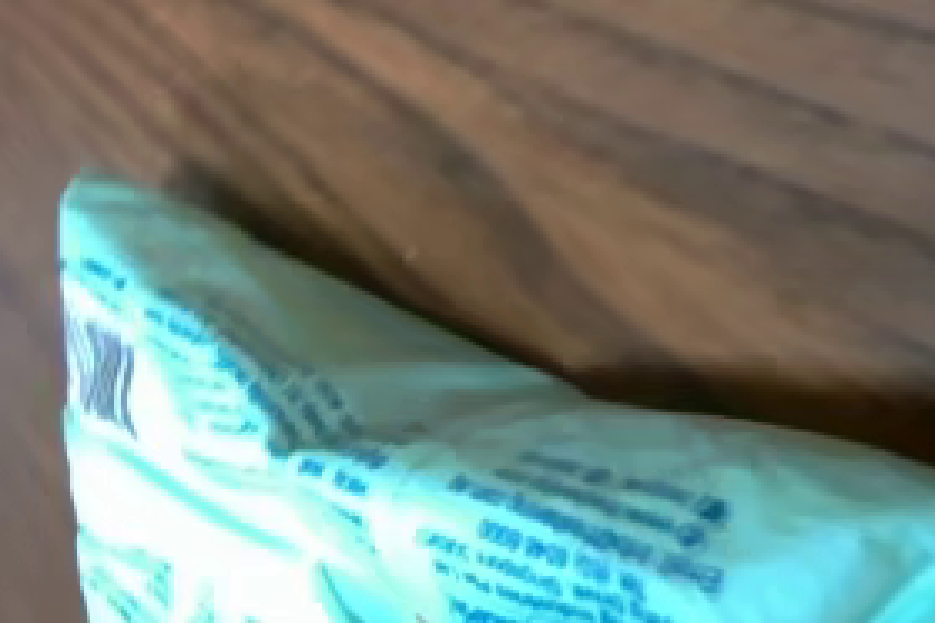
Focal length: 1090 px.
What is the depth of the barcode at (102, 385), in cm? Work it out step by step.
Physical size ≈ 1.2 cm
Edges: (102, 326), (102, 420)
Apparent size = 420 - 326 = 94 px
Depth = focal length * physical size / apparent size = 1090 * 1.2 / 94 = 13.9 cm
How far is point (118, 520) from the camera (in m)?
0.132
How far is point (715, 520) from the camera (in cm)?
7.7
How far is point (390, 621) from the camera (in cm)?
9.3
